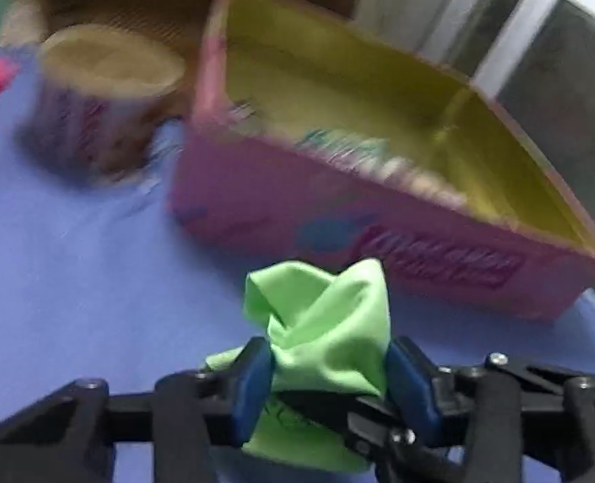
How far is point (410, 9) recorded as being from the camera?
25.58 inches

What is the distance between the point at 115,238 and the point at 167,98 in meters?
0.086

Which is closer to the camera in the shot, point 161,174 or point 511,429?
point 511,429

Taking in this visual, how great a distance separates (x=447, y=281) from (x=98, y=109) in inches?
8.69

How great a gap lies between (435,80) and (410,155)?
10.7cm

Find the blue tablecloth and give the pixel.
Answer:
[42, 296]

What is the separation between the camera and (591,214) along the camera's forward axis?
521 millimetres

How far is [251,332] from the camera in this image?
0.737 feet

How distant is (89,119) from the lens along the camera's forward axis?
24.1cm

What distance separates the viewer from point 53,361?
0.172 metres

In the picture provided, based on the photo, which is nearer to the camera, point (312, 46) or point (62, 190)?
point (62, 190)

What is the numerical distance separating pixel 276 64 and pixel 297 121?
0.363 ft

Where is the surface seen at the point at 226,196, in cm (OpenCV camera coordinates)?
(-3.4, -2.1, 23.8)

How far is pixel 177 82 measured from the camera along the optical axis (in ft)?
0.887

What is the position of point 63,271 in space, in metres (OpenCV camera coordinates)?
(-0.103, 0.013, 0.204)

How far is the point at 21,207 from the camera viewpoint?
8.67 inches

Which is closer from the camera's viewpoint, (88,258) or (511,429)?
(511,429)

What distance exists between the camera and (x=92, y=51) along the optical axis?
0.262 metres
